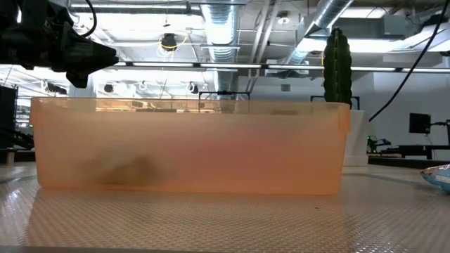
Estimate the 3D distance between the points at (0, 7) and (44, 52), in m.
0.10
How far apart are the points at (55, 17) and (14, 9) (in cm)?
6.4
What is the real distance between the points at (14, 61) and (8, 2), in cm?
9.7
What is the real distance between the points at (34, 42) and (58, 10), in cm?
10.5
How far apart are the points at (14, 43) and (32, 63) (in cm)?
3.4
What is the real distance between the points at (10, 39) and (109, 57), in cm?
13.5
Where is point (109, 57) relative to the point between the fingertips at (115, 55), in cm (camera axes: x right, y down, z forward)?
-1.5, 0.2, 0.7
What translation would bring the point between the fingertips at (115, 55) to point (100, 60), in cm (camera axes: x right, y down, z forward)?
-3.0, 0.8, 0.4
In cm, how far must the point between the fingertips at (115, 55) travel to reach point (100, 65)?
3.4
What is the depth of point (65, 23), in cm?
35.8
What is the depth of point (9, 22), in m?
0.38
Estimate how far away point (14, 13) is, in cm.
37.8
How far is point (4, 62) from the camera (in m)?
0.37
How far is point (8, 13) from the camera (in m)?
0.37
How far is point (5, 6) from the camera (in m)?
0.36
